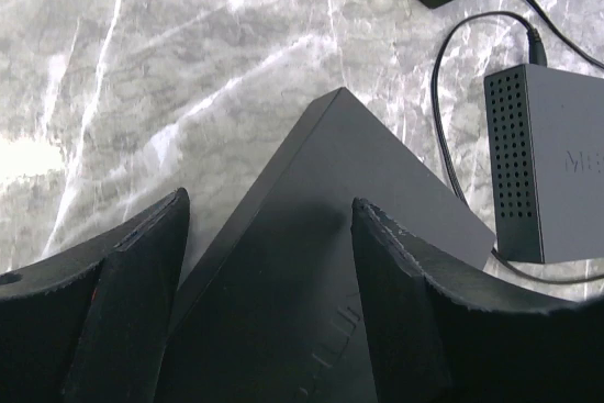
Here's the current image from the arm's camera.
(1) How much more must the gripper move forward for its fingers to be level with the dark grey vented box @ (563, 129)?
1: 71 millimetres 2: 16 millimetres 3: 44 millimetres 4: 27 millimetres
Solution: 1
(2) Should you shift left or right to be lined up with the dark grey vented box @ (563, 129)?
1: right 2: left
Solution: 1
